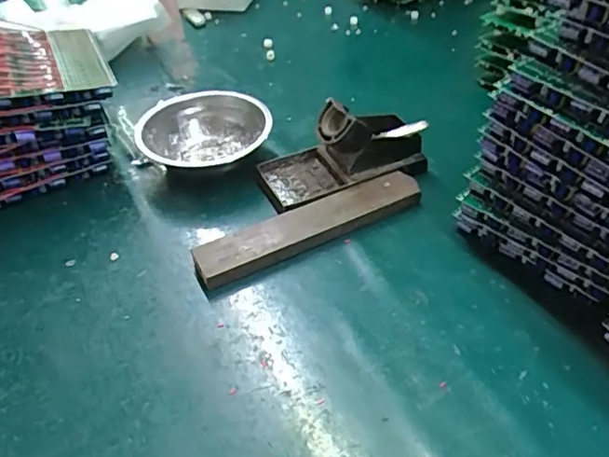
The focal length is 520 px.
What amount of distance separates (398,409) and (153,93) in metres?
0.49

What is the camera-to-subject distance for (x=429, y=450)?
31.0cm

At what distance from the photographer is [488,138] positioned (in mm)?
384

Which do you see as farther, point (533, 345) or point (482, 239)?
point (482, 239)

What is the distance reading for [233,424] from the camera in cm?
32.2

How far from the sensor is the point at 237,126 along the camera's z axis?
0.54 meters

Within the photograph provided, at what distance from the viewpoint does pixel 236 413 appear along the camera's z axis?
32.8 cm

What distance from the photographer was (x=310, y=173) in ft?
1.62

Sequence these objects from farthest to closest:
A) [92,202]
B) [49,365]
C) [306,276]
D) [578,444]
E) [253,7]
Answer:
[253,7], [92,202], [306,276], [49,365], [578,444]

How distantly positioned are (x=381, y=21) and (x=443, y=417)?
1.955 ft

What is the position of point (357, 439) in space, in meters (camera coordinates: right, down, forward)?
(0.032, 0.128, 0.316)

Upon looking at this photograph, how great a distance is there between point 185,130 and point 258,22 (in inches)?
11.65

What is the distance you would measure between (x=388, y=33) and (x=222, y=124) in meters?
0.32

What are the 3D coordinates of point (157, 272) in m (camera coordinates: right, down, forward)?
(-0.117, 0.035, 0.416)

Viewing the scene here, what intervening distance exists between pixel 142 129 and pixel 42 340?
22.8cm

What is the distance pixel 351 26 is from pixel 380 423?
0.57m

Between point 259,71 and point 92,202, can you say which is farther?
point 259,71

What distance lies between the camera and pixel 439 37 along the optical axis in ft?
2.31

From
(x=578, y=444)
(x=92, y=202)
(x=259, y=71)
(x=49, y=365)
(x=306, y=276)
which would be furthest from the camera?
(x=259, y=71)

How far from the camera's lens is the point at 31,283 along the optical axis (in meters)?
0.41

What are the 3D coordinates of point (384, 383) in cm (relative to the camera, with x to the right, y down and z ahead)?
(5.2, 10.1, 34.1)

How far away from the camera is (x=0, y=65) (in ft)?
1.49
